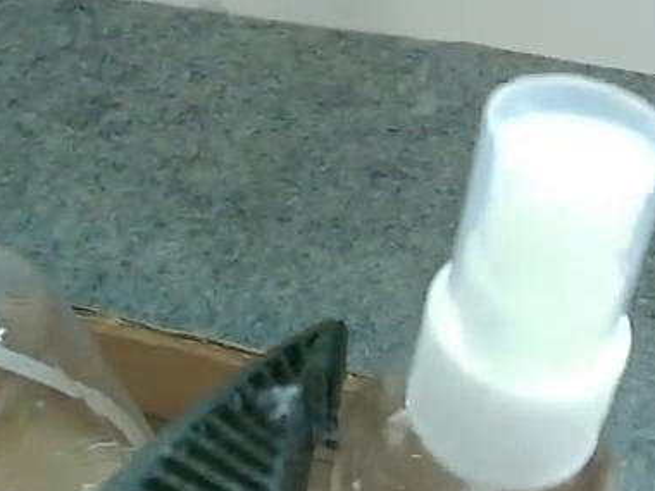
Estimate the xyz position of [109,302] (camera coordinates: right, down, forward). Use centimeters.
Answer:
(-6.3, 1.6, 23.8)

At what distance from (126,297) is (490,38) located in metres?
0.159

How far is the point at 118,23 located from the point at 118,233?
0.353 ft

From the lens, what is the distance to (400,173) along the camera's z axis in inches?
10.10

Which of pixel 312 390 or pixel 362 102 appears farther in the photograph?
pixel 362 102

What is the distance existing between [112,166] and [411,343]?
12.2cm

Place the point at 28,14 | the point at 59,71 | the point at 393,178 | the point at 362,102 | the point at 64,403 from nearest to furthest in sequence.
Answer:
the point at 64,403 → the point at 393,178 → the point at 362,102 → the point at 59,71 → the point at 28,14

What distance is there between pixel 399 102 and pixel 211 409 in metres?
0.192

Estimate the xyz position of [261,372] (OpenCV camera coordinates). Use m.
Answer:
(-0.009, 0.017, 0.110)

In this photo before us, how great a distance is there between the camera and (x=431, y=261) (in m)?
0.234

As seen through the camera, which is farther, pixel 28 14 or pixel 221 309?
pixel 28 14

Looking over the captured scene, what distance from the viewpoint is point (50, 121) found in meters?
0.287

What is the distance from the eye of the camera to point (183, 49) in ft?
1.001

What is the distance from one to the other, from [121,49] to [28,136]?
5.1cm

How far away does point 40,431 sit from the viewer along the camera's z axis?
0.155m

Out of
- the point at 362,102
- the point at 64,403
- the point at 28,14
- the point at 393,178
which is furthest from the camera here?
the point at 28,14

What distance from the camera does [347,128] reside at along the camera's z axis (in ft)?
0.890

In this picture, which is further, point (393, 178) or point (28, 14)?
point (28, 14)

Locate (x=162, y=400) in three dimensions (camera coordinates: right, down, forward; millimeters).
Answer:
(-39, 37, 198)

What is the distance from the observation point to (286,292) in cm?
23.4

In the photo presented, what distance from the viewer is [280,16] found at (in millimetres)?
310

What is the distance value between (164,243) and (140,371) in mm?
65

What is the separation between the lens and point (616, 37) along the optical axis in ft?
0.876
